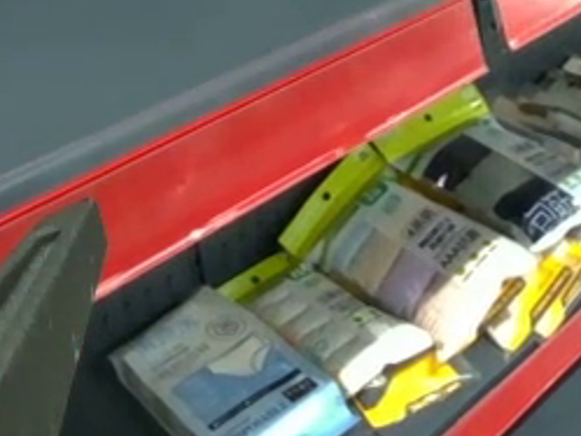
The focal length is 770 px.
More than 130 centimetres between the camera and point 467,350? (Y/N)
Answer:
N
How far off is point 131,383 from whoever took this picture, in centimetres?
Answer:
It's 69.6 centimetres away.
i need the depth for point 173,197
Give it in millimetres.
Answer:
Estimated at 282 millimetres.
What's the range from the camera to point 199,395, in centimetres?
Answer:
Looks like 64.3 centimetres.
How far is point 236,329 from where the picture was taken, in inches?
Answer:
Depth: 27.8 inches.
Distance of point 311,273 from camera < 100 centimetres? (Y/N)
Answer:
Y
